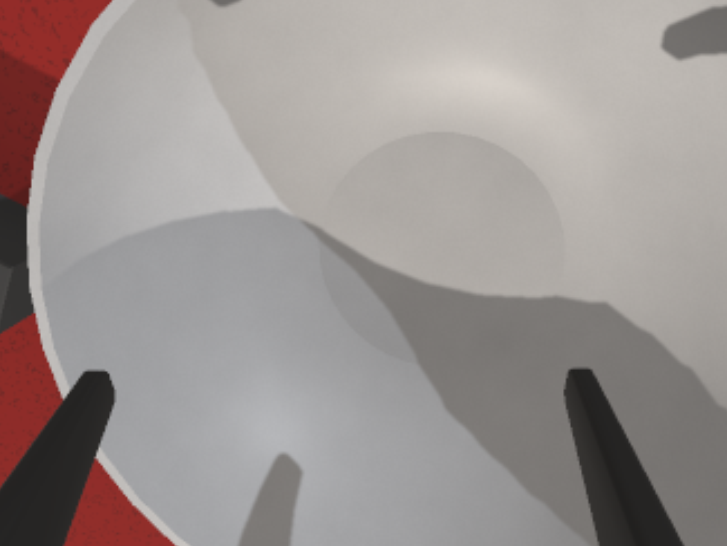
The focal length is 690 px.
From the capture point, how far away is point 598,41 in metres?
0.161

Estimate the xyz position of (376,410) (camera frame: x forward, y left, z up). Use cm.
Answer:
(22.1, -0.4, -4.4)

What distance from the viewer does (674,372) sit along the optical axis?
7.20 inches

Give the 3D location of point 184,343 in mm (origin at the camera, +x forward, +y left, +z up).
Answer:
(202, 52, -21)

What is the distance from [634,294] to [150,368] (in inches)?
5.38

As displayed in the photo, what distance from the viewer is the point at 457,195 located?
199 millimetres

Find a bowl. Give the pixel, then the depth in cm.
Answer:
[448, 238], 20.3 cm

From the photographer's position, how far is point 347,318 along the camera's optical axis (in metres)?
0.218

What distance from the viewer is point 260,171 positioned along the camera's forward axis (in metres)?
0.199

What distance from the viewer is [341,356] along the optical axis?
0.724 ft

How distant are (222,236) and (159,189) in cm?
2.5

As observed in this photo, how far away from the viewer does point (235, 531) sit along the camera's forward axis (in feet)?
0.632

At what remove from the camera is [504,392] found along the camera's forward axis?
21.4cm
